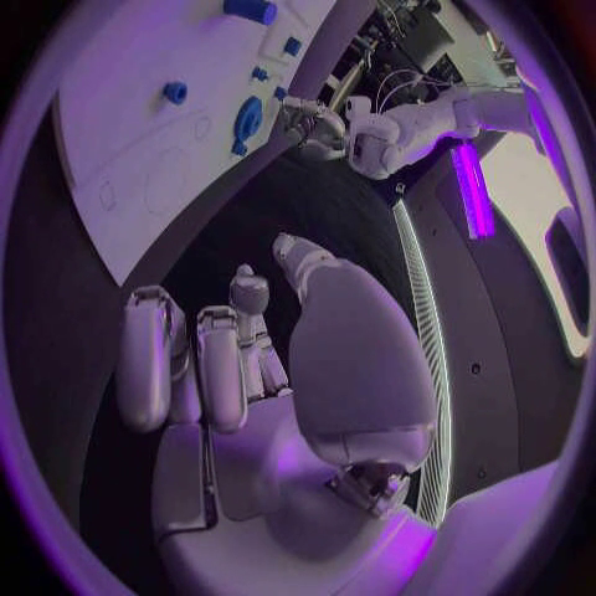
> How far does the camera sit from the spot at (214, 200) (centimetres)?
Roughly 28.6 centimetres from the viewpoint.
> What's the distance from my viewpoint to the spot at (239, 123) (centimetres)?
Roughly 17.9 centimetres from the viewpoint.
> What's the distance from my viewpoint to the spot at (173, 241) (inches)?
Roughly 8.4 inches.
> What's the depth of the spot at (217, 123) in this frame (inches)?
That's 5.9 inches.
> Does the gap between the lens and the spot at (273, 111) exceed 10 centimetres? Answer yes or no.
Yes.
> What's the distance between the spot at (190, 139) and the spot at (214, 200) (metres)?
approx 0.167 metres
